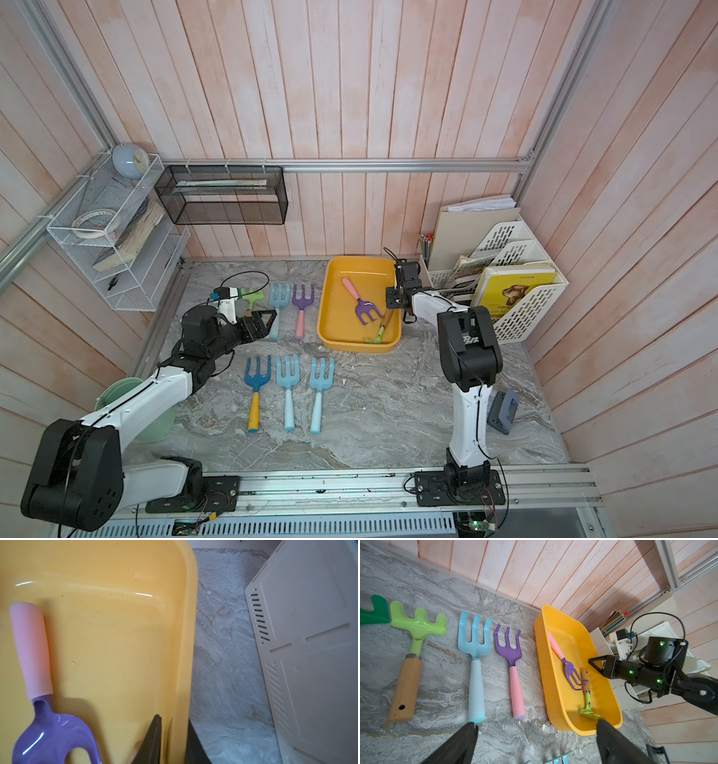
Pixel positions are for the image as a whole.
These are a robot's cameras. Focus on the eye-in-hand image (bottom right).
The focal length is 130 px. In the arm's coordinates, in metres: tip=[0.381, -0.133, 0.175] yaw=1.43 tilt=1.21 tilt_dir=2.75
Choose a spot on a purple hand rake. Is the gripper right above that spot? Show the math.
Purple hand rake: pixel (566, 664)
Where the gripper would land: (480, 743)
Offset right in the image ~ 0.211 m
Offset up in the image ~ 0.208 m
Image right, in the arm's axes = (cos(yaw), sin(yaw)) = (cos(1.43), sin(1.43)) = (0.140, 0.990)
Image up, in the arm's axes = (-sin(yaw), cos(yaw)) = (-0.990, 0.140)
Move = offset right * image right + offset up * image up = 0.211 * (0.140, 0.990) + 0.208 * (-0.990, 0.140) = (-0.176, 0.238) m
Target = tip + move = (0.381, -0.133) + (-0.176, 0.238) = (0.205, 0.105) m
Length of the move = sqrt((-0.176)**2 + 0.238**2) = 0.296 m
Lined up (within 0.02 m)? 0.296 >= 0.02, so no
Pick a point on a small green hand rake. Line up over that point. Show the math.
Small green hand rake: pixel (587, 697)
Where the gripper would land: (480, 743)
Offset right in the image ~ 0.292 m
Offset up in the image ~ 0.125 m
Image right, in the arm's axes = (cos(yaw), sin(yaw)) = (cos(1.43), sin(1.43)) = (0.140, 0.990)
Image up, in the arm's axes = (-sin(yaw), cos(yaw)) = (-0.990, 0.140)
Move = offset right * image right + offset up * image up = 0.292 * (0.140, 0.990) + 0.125 * (-0.990, 0.140) = (-0.083, 0.307) m
Target = tip + move = (0.381, -0.133) + (-0.083, 0.307) = (0.298, 0.174) m
Length of the move = sqrt((-0.083)**2 + 0.307**2) = 0.318 m
Already lined up (within 0.02 m)? 0.318 >= 0.02, so no
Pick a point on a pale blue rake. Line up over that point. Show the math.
Pale blue rake: pixel (475, 660)
Where the gripper would land: (480, 743)
Offset right in the image ~ -0.047 m
Offset up in the image ~ 0.123 m
Image right, in the arm's axes = (cos(yaw), sin(yaw)) = (cos(1.43), sin(1.43)) = (0.140, 0.990)
Image up, in the arm's axes = (-sin(yaw), cos(yaw)) = (-0.990, 0.140)
Move = offset right * image right + offset up * image up = -0.047 * (0.140, 0.990) + 0.123 * (-0.990, 0.140) = (-0.128, -0.029) m
Target = tip + move = (0.381, -0.133) + (-0.128, -0.029) = (0.253, -0.162) m
Length of the move = sqrt((-0.128)**2 + (-0.029)**2) = 0.131 m
Already lined up (within 0.02 m)? 0.131 >= 0.02, so no
